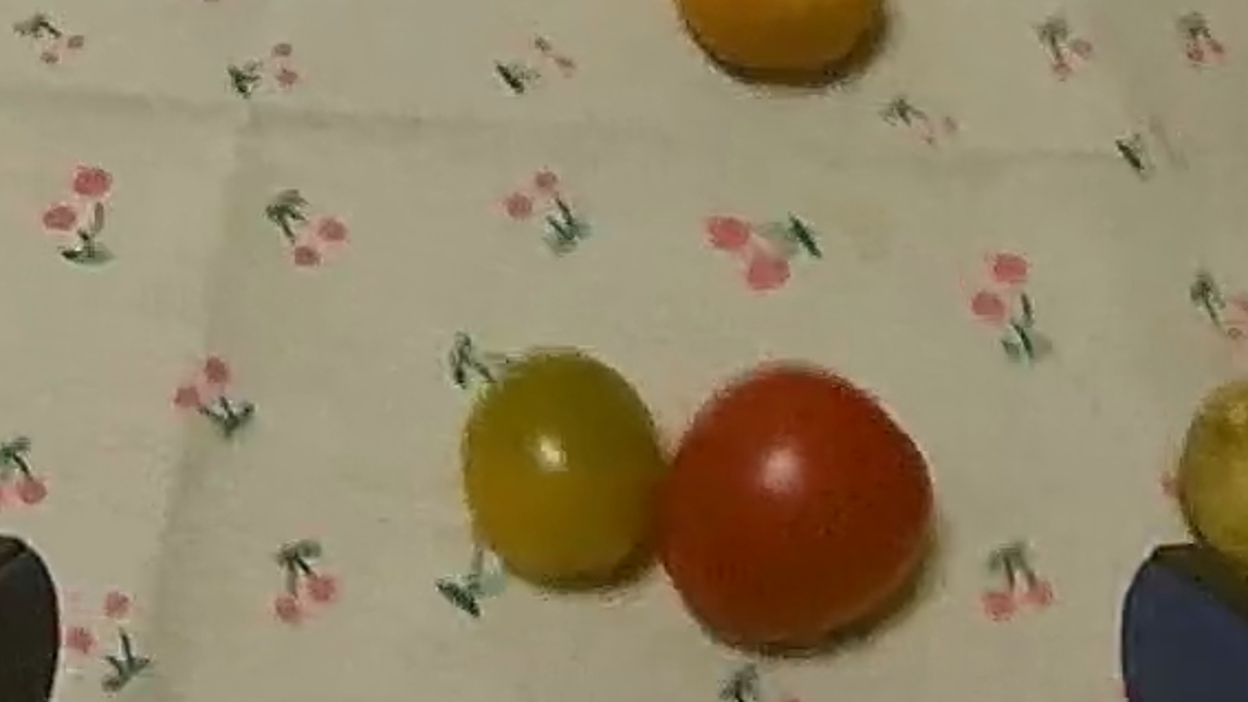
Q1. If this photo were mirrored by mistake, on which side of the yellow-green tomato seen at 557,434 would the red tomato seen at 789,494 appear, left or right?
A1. left

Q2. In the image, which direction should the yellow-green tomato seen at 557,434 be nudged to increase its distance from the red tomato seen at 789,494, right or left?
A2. left

